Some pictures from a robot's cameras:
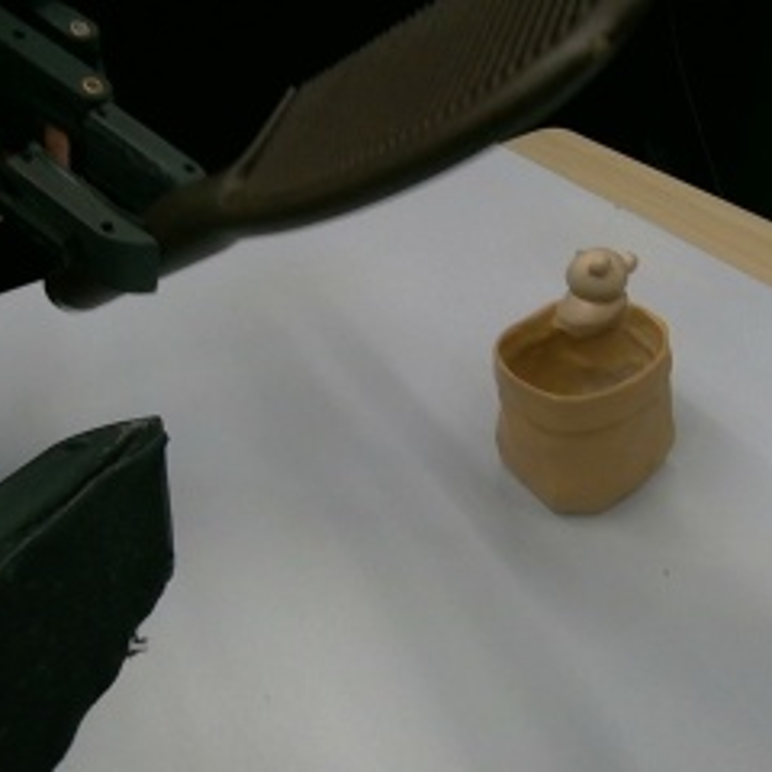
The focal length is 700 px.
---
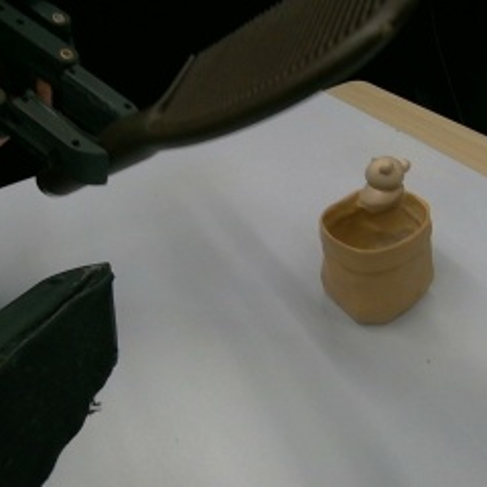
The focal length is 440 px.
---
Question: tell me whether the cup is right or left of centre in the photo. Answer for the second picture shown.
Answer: right

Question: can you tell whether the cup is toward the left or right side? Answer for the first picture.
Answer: right

